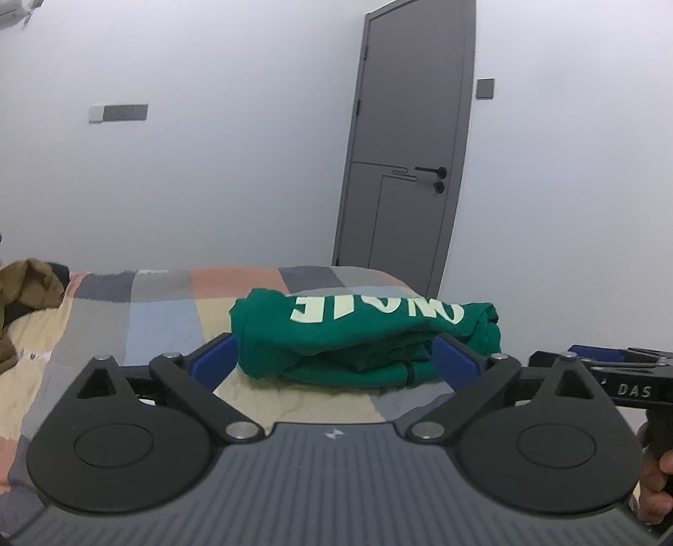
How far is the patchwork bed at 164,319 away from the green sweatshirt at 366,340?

1.4 ft

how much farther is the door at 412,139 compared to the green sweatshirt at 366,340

3.1 ft

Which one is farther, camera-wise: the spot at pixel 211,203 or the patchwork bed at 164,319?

the spot at pixel 211,203

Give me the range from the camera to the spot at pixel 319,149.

6.1 ft

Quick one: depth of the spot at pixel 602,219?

2.3 ft

